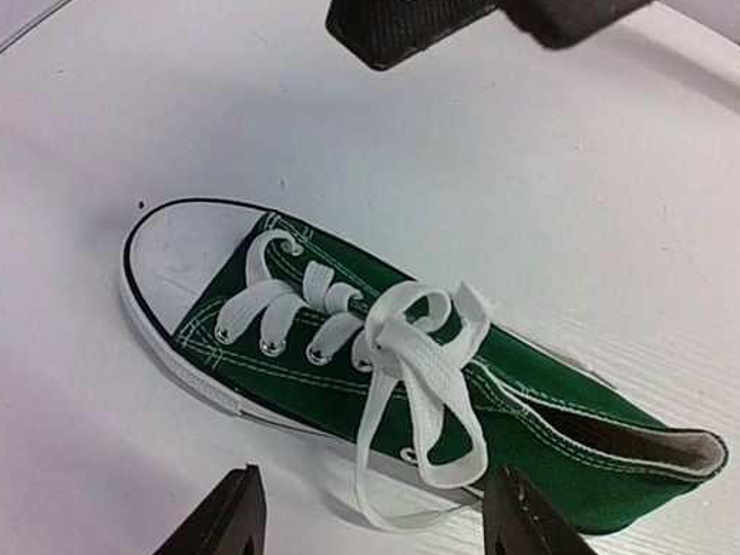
Query: Would a 3 cm advance of the TCP along its approach vector fall short of the green shoe at (564, 403)?
Result: yes
Query: If I'm looking through this camera, how far away is the bow at (414, 337)? (in centimeters) Roughly is fine.
Result: As far as I can tell, the bow at (414, 337) is 13 cm from the camera.
Query: In which direction and by how much should the end effector translate sideways to align with the green shoe at (564, 403)? (in centimeters) Roughly is fine.
Result: In the left-right direction, the green shoe at (564, 403) is displaced from the claw by 7 cm to the right.
Query: For alignment with the bow at (414, 337), what lateral step should the arm take? (in centimeters) Roughly is fine.
Result: Seen from the wrist camera, the bow at (414, 337) is offset from the fingertips by 1 cm to the right.
